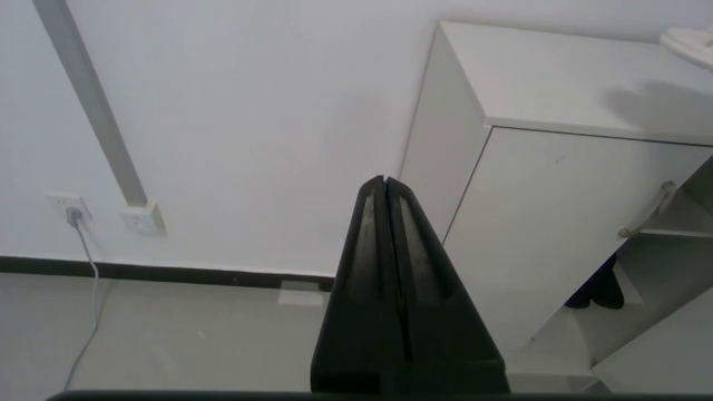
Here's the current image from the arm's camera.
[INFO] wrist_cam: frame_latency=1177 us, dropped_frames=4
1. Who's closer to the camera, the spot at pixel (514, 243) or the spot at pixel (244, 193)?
The spot at pixel (514, 243)
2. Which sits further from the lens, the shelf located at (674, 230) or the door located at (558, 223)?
The shelf
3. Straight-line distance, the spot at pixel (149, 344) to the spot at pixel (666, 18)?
869 millimetres
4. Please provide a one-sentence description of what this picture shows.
The picture shows a black gripper in front of a white wall, with a white cabinet to the right and a cord plugged into a wall outlet to the left.
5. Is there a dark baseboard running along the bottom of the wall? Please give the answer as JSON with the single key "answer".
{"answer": "yes"}
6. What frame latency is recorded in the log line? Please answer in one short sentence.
The recorded frame latency is 1177 us.
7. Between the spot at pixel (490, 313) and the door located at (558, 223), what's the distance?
161 millimetres
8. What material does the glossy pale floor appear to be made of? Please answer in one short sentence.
The floor appears to be made of polished tile.
